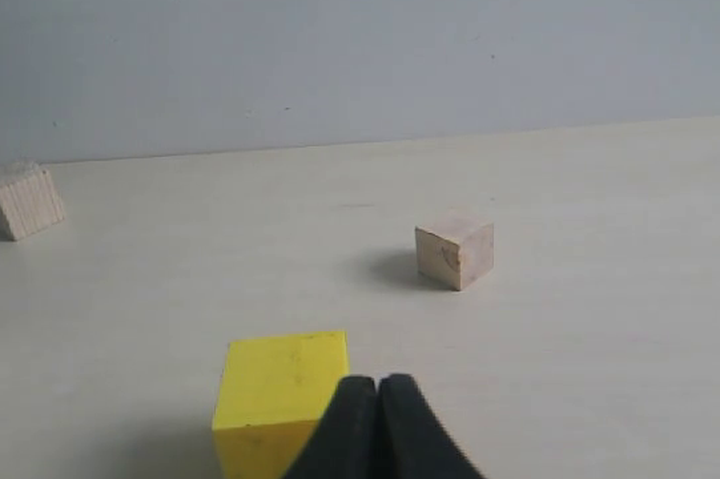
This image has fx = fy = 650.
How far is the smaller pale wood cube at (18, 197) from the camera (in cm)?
56.9
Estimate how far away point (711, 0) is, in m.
0.604
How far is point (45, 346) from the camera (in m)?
0.446
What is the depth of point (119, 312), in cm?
47.3
